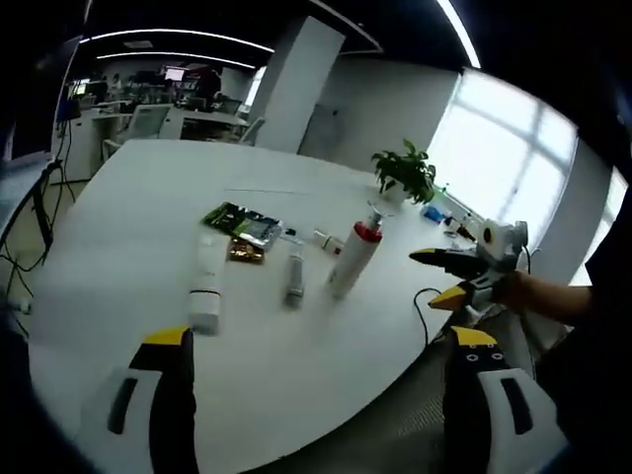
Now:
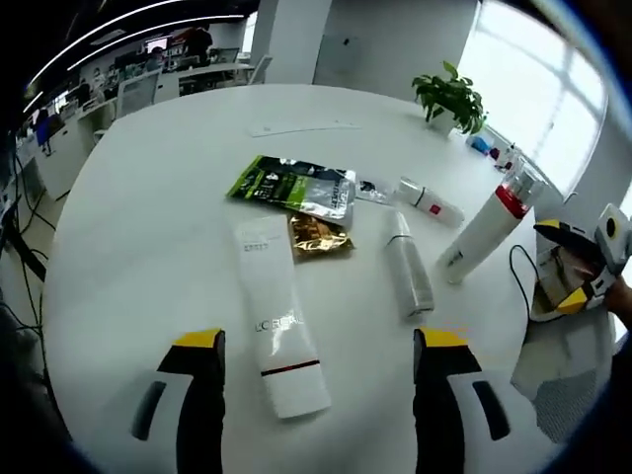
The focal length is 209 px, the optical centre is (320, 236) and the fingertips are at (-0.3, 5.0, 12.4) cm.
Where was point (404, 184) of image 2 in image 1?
[317, 233]
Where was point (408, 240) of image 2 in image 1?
[297, 259]
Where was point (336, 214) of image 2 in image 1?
[260, 242]
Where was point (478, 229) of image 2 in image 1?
[345, 254]
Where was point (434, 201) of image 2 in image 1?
[336, 245]
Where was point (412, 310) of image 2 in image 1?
[286, 295]
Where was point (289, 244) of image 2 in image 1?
[226, 250]
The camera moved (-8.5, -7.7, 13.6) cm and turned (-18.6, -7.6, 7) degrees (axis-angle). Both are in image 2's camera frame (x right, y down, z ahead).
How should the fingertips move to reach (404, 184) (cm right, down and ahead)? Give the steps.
Same point in image 1: (317, 233)
Lens distortion: too large to triangulate
Depth by eye ≈ 29.2 cm
Right of the camera ≈ 12.8 cm
Down from the camera ≈ -7.9 cm
From the fingertips = (right, down, depth) - fingertips = (12.8, -7.9, 29.2) - (-0.3, 5.0, 12.4) = (13.1, -12.9, 16.8) cm
Would closing now pinch that exact spot? no
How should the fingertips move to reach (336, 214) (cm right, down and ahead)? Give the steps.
Same point in image 1: (260, 242)
Lens distortion: small
Without the rotation = (260, 242) rotated by (18.6, 7.6, -7) degrees = (284, 179)
Shift in x = 284 - 336 = -52 px
Pixels from centre = 284 - 320 = -36 px
Depth = (focal length × move right - pixels from centre × move ahead) / shift = (209 × (-8.5) - (-36) × 13.6) / (-52) = (-1776.5 - (-489.6)) / (-52) = -1286.9 / (-52) = 24.7 cm
Right of the camera = (x - centre x) × depth / focal length = (336 - 320) × 24.7 / 209 = 1.9 cm
Down from the camera = (y - centre y) × depth / focal length = (214 - 236) × 24.7 / 209 = -2.6 cm
From the fingertips = (right, down, depth) - fingertips = (1.9, -2.6, 24.7) - (-0.3, 5.0, 12.4) = (2.2, -7.6, 12.3) cm
Would closing now pinch that exact spot? no
